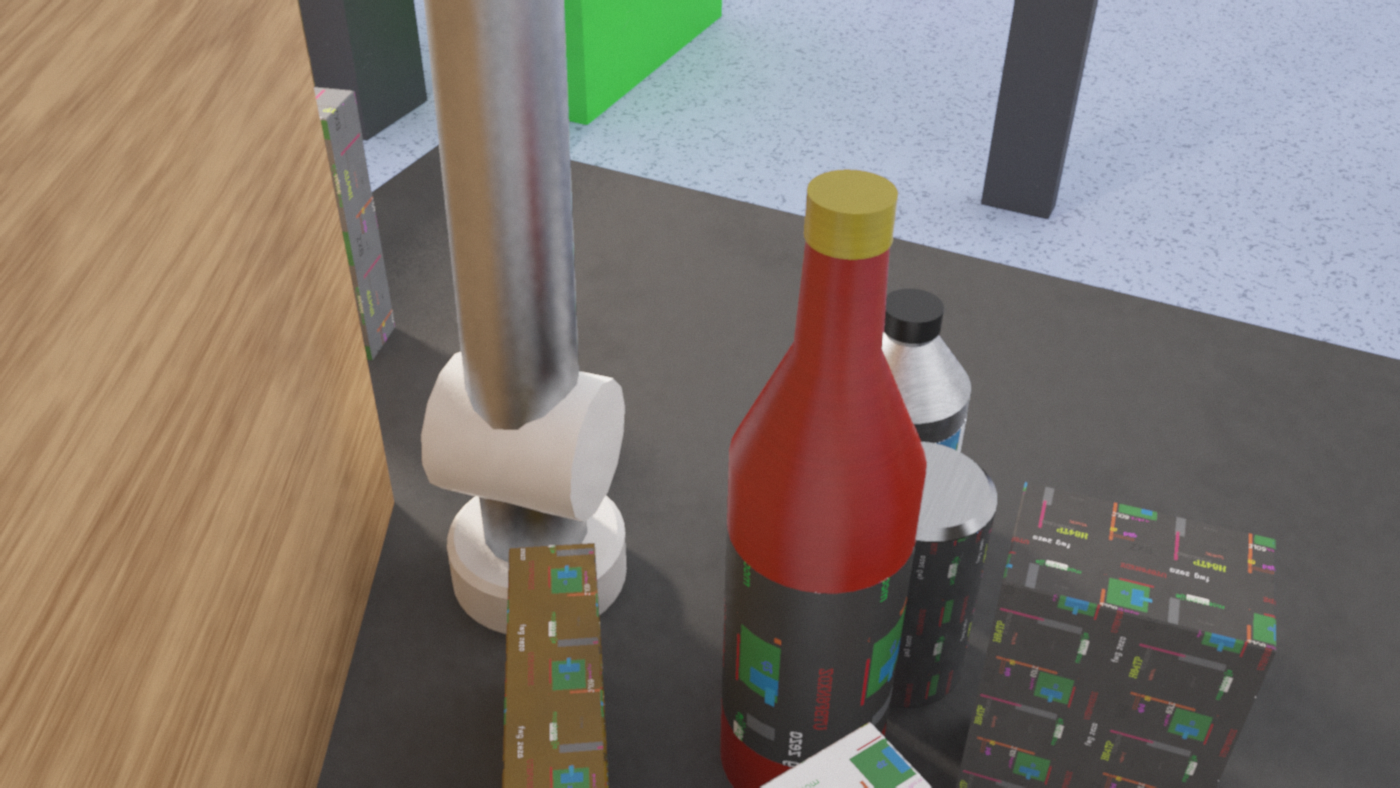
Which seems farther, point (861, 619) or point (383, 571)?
point (383, 571)

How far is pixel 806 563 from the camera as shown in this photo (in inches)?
18.39

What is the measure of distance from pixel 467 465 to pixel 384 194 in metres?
0.484

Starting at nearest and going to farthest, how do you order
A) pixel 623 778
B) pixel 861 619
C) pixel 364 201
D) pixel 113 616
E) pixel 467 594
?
pixel 113 616
pixel 861 619
pixel 623 778
pixel 467 594
pixel 364 201

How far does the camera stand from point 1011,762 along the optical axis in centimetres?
53.0

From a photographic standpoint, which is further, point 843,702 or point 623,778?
point 623,778

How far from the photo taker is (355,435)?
64.6 centimetres

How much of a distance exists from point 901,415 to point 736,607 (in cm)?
11.1

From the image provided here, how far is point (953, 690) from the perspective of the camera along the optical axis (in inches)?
24.69

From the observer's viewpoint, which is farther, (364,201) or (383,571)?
(364,201)

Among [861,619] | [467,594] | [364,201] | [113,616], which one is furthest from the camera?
[364,201]

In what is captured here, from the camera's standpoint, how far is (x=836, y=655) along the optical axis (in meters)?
0.498

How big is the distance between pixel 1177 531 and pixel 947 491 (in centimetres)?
10.3

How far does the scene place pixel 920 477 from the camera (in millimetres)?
469

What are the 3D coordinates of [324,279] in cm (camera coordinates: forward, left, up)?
(59.0, 17.7, 5.4)

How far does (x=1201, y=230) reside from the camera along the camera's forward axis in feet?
7.953

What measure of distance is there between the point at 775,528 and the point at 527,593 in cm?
14.2

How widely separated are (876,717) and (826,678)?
0.164 feet

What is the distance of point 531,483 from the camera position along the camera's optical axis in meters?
0.592

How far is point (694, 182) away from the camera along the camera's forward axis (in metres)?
2.558

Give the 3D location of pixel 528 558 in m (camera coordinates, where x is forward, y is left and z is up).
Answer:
(0.570, 0.078, -0.075)

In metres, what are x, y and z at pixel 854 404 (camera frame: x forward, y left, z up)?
(0.442, -0.054, -0.004)

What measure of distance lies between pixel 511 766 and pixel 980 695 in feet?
0.625
